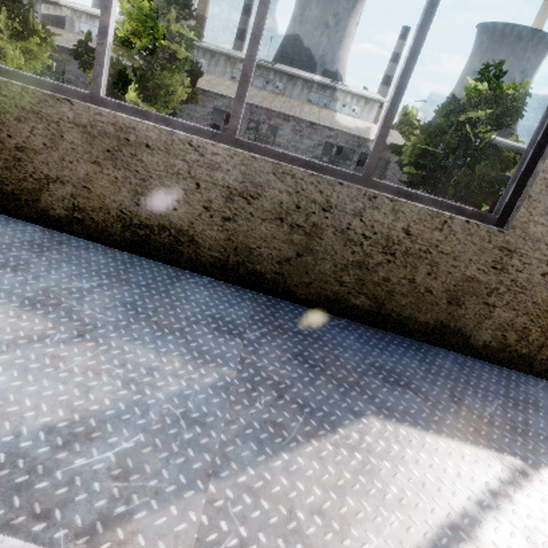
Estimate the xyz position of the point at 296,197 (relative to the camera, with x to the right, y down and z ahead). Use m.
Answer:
(0.14, -0.50, 2.82)

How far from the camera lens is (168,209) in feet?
9.50

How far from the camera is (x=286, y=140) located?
23.3m

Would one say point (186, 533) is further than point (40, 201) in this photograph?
No

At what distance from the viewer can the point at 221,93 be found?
22.5 meters

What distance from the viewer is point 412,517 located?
1.69m

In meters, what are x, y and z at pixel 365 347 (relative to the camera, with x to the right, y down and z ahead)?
(0.58, 0.48, 2.82)

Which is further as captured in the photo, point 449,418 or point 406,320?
point 406,320

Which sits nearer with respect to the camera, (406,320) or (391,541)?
(391,541)

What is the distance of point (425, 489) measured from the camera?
6.07 ft

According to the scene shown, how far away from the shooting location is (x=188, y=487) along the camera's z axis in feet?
4.90

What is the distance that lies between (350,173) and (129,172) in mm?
1465

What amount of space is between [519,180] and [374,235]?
94cm

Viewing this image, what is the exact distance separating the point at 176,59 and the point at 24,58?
693 cm

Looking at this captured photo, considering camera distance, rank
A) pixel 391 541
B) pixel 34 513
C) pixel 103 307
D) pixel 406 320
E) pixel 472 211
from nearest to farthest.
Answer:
pixel 34 513, pixel 391 541, pixel 103 307, pixel 472 211, pixel 406 320

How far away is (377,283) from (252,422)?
150cm

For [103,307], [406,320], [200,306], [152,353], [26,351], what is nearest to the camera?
[26,351]

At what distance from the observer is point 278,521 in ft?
4.88

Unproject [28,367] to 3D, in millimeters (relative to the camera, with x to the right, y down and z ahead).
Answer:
(-1035, 394, 1751)

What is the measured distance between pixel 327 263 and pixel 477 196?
668 inches

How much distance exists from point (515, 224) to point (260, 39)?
1957 millimetres

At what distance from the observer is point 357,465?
1850 mm

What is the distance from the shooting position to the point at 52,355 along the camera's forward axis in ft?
6.10
